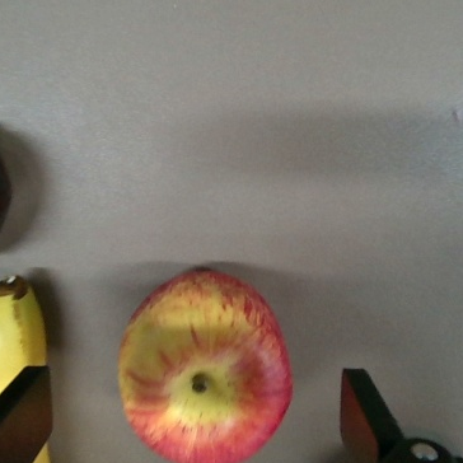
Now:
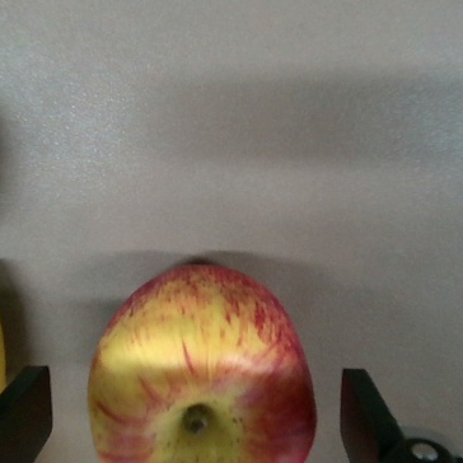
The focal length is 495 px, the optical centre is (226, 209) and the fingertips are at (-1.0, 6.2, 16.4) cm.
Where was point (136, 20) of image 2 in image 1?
[153, 82]
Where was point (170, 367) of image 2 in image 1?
[181, 342]
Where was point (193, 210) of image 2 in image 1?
[198, 228]
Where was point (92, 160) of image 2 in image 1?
[117, 190]
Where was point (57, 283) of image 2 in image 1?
[90, 286]
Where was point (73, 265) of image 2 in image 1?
[102, 272]
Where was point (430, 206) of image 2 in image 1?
[386, 225]
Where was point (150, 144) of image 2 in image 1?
[163, 176]
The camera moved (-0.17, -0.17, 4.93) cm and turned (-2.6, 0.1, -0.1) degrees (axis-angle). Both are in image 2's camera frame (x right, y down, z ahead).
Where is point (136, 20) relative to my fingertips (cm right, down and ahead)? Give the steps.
In image 1: (153, 82)
Lens distortion: small
With the camera's turn undone = (153, 82) rotated by (2.6, -0.1, 0.1) degrees = (151, 58)
Parallax in y = 58 − 20 = 38 px
Pixels from centre = 58 − 209 = -151 px
Depth = (focal length × move down − pixels from centre × move ahead) / parallax = (495 × (-0.17) − (-151) × 4.93) / 38 = (-84.15 − (-744.43)) / 38 = 660.28 / 38 = 17.4 cm
Right of the camera = (x − centre x) × depth / focal length = (136 − 226) × 17.4 / 495 = -3.2 cm
Down from the camera = (y − centre y) × depth / focal length = (20 − 209) × 17.4 / 495 = -6.6 cm
From the fingertips = (right, down, depth) − fingertips = (-3.2, -6.6, 17.4) − (-1.0, 6.2, 16.4) = (-2.2, -12.8, 1.0) cm
If I closed now, would that point be between the fingertips? no
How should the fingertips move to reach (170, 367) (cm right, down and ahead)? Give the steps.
In image 1: (181, 342)
Lens distortion: small
With the camera's turn undone = (181, 342) rotated by (2.6, -0.1, 0.1) degrees = (180, 318)
Parallax in y = 318 − 367 = -49 px
Pixels from centre = 318 − 209 = 109 px
Depth = (focal length × move down − pixels from centre × move ahead) / parallax = (495 × (-0.17) − 109 × 4.93) / (-49) = (-84.15 − 537.37) / (-49) = -621.52 / (-49) = 12.7 cm
Right of the camera = (x − centre x) × depth / focal length = (170 − 226) × 12.7 / 495 = -1.4 cm
Down from the camera = (y − centre y) × depth / focal length = (367 − 209) × 12.7 / 495 = 4.1 cm
From the fingertips = (right, down, depth) − fingertips = (-1.4, 4.1, 12.7) − (-1.0, 6.2, 16.4) = (-0.4, -2.1, -3.7) cm
If I closed now, would that point be between the fingertips? no
